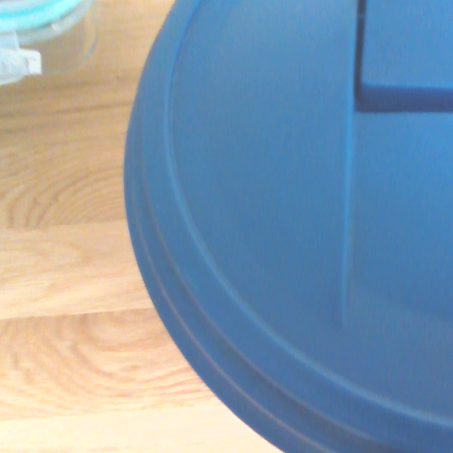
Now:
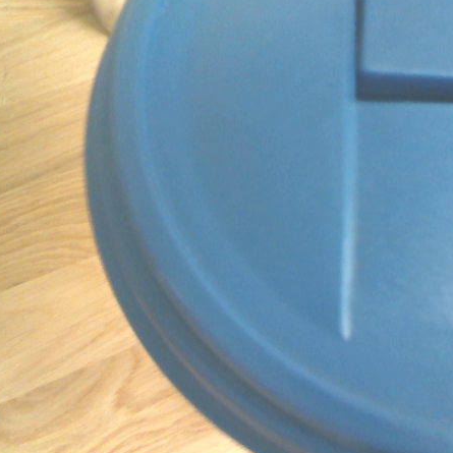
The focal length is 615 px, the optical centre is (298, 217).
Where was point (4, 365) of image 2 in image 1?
[113, 282]
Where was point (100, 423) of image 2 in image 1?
[172, 358]
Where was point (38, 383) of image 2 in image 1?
[134, 305]
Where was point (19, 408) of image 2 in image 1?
[113, 321]
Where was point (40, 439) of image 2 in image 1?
[120, 353]
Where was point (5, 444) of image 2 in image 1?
[92, 347]
